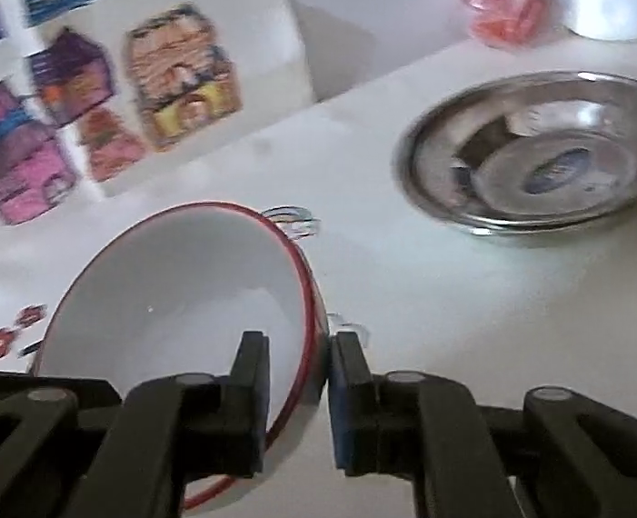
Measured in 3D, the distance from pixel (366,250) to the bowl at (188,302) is 20.8 cm.
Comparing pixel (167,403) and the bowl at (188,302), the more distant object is the bowl at (188,302).
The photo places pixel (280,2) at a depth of 49.7 cm.
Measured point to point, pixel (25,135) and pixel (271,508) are 34.8 cm apart.
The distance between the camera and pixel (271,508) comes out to 26.3 cm.
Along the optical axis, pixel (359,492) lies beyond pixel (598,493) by 19.4 cm.
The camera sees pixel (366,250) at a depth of 37.9 cm.
